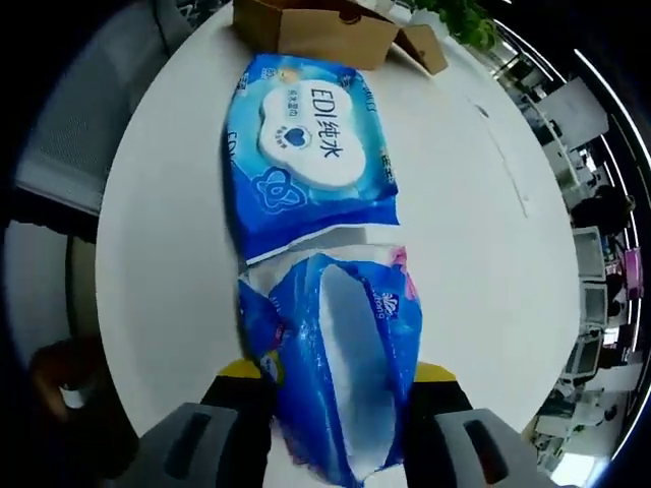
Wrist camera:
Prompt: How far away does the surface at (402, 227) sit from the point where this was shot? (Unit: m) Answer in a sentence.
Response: The surface at (402, 227) lies at roughly 0.173 m from the camera.

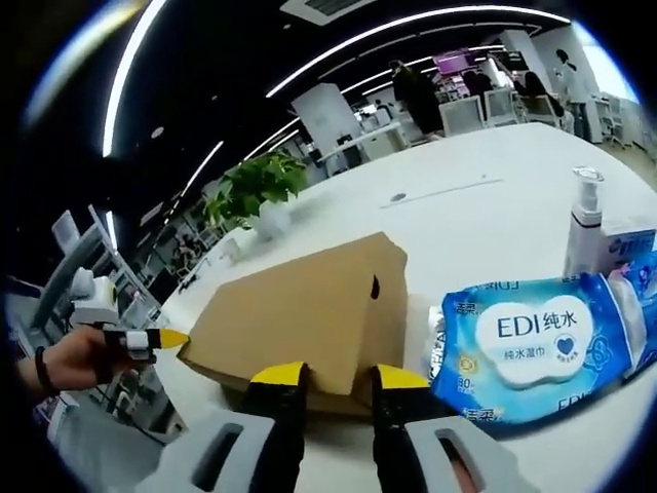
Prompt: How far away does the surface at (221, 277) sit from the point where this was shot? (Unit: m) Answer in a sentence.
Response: The surface at (221, 277) lies at roughly 0.738 m from the camera.

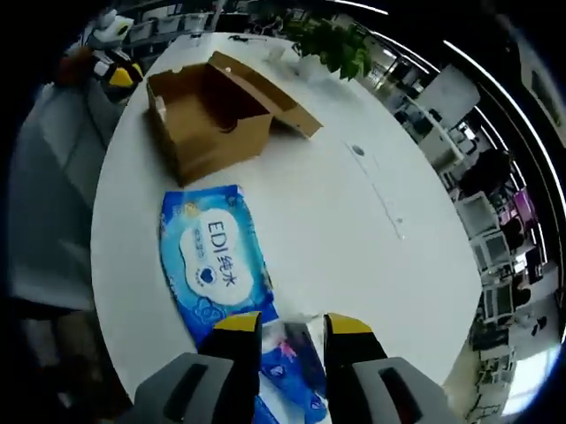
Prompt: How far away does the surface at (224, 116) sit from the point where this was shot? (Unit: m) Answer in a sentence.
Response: The surface at (224, 116) lies at roughly 0.330 m from the camera.

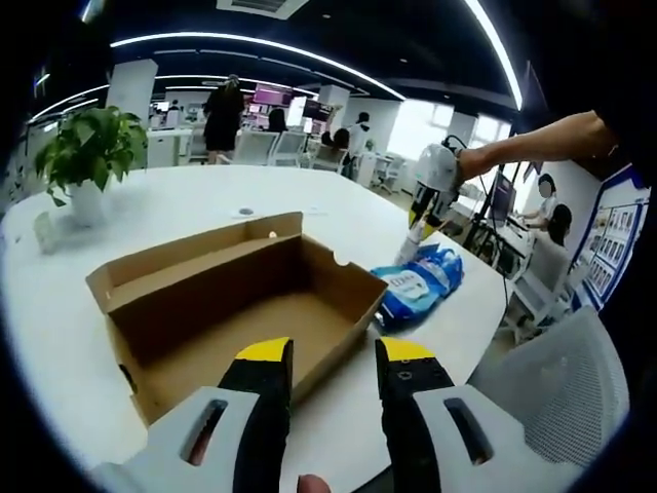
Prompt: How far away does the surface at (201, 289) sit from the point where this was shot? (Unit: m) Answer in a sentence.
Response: The surface at (201, 289) lies at roughly 0.210 m from the camera.

